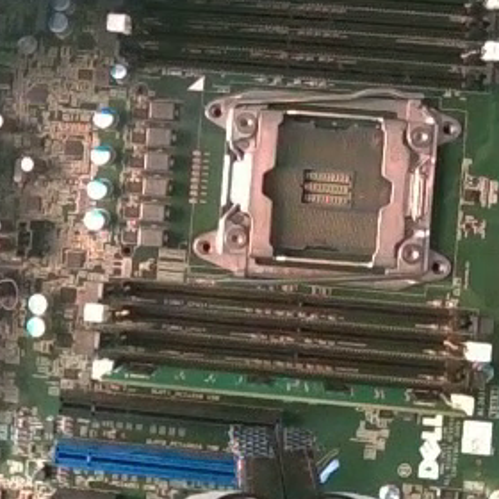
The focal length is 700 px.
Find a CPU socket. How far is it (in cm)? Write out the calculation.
Position in the image: (328, 173)
Edges: (223, 181), (433, 186)
Apparent size = sqrt((433 - 223)^2 + (186 - 181)^2) = 210 px
Physical size ≈ 8.4 cm
Depth = focal length * physical size / apparent size = 700 * 8.4 / 210 = 28.0 cm
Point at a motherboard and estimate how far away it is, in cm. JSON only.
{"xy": [293, 200], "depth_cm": 28.5}
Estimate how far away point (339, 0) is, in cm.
28.7
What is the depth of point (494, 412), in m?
0.28
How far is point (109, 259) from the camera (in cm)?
29.2
